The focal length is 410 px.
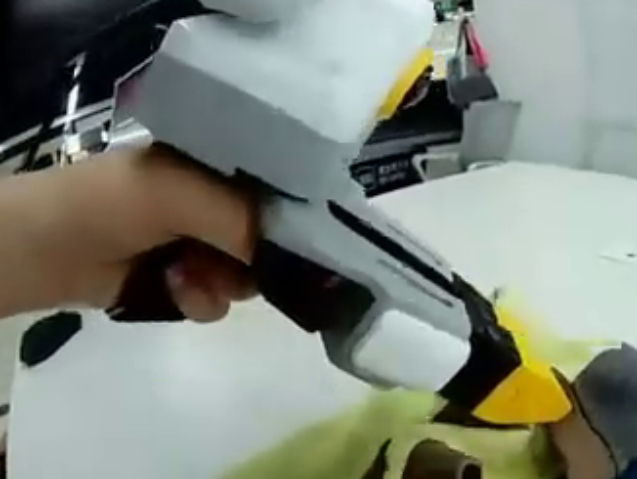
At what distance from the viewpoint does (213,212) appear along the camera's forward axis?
4.19 inches

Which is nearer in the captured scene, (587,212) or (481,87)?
(587,212)

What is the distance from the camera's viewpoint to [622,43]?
71.55 inches

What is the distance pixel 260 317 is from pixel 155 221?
10.32 inches

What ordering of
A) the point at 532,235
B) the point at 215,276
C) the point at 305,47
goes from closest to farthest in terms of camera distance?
the point at 305,47 → the point at 215,276 → the point at 532,235

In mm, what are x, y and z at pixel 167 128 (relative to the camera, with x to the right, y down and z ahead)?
(-40, -31, 103)

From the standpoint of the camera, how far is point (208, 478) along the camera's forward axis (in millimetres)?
187

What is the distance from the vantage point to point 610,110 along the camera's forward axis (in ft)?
6.571

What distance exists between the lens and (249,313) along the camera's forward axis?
374 millimetres

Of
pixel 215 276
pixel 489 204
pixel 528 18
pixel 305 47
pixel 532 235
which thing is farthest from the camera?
pixel 528 18

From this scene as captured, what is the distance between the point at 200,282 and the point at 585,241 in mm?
443

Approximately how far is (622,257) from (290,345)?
1.162 feet

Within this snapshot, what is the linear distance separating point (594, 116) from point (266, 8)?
2643mm

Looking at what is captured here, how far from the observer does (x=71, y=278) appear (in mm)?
116

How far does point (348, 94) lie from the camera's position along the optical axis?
94 millimetres

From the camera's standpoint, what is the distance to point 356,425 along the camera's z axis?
0.197m

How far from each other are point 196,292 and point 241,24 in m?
0.084

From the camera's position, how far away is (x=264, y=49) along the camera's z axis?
93mm

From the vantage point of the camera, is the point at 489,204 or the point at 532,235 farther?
the point at 489,204

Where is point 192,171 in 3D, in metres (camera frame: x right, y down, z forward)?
(-0.034, -0.020, 0.108)

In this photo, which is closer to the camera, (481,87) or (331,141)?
(331,141)

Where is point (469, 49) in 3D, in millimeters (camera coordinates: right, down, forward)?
(872, -1273, 2332)

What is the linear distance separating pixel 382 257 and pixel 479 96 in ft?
8.484
